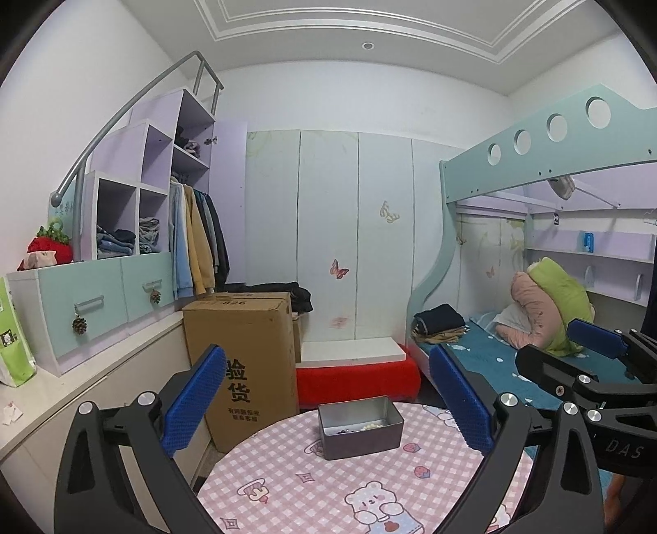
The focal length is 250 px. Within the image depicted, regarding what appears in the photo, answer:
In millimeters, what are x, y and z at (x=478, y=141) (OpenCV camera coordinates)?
(1267, -1152, 1683)

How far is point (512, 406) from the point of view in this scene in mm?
60

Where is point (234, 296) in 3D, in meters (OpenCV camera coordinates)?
(-0.471, 0.102, 1.194)

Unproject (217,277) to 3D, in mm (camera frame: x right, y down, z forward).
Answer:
(-687, 11, 1453)

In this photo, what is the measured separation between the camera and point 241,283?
1.64 metres

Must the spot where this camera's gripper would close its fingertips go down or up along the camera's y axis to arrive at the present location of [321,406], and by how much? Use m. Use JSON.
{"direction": "down", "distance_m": 0.222}

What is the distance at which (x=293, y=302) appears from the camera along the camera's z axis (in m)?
1.46

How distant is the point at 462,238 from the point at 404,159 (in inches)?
29.06

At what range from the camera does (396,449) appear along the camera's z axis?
1.273ft

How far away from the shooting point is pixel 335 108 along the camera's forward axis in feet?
5.22

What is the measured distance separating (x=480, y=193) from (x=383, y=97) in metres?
1.08

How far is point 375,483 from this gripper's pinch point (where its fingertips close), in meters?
0.36

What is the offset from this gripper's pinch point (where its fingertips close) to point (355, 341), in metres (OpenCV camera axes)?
(0.185, 0.436, 1.653)

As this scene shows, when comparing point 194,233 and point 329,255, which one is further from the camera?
point 329,255

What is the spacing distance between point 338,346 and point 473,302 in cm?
114.0

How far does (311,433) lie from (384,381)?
112.2 centimetres

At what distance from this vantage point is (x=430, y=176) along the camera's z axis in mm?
1683

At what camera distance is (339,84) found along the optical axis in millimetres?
1566

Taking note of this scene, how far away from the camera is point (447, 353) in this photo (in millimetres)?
100

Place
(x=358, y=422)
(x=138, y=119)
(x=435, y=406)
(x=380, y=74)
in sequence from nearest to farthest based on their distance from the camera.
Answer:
(x=358, y=422) → (x=138, y=119) → (x=435, y=406) → (x=380, y=74)

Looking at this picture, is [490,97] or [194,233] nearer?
[194,233]

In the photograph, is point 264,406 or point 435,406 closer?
point 264,406

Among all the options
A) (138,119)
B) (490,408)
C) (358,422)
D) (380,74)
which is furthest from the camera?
(380,74)

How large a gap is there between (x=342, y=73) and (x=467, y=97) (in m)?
1.14

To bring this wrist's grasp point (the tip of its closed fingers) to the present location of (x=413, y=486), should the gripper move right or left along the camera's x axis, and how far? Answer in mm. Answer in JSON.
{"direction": "right", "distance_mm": 136}

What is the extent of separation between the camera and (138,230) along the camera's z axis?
31.90 inches

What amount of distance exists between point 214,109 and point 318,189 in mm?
1020
